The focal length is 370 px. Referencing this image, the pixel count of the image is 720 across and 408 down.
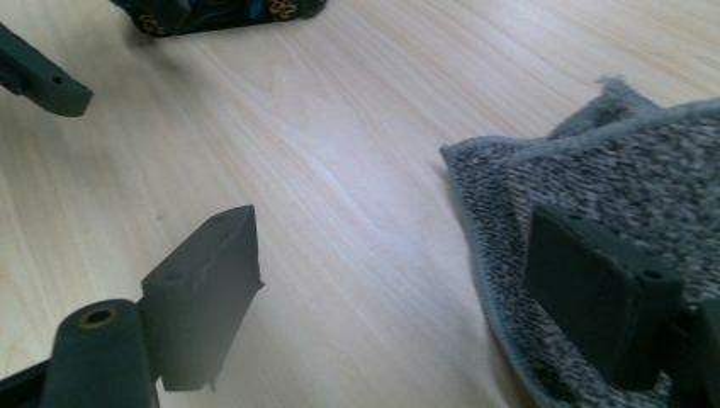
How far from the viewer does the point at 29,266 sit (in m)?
0.183

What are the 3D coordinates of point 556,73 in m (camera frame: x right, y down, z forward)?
(0.106, -0.070, 0.199)

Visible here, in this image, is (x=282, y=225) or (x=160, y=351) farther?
(x=282, y=225)

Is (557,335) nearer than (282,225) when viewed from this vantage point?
Yes

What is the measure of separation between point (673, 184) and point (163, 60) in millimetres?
278

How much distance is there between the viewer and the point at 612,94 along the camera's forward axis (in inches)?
4.83

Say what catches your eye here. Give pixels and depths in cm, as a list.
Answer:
- cloth (612,170): 11.5 cm

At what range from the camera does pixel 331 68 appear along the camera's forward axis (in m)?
0.223

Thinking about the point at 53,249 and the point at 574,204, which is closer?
the point at 574,204

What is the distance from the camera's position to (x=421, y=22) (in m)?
0.231

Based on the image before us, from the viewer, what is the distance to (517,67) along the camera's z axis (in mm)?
204

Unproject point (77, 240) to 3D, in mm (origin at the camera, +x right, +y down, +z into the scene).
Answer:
(-144, 19, 187)

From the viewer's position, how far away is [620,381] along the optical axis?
0.067 meters

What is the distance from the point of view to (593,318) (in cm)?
7.2

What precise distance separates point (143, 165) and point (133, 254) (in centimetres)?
5.4

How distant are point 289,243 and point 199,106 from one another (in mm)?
112

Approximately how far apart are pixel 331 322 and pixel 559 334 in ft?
0.279

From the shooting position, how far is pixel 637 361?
0.065 m
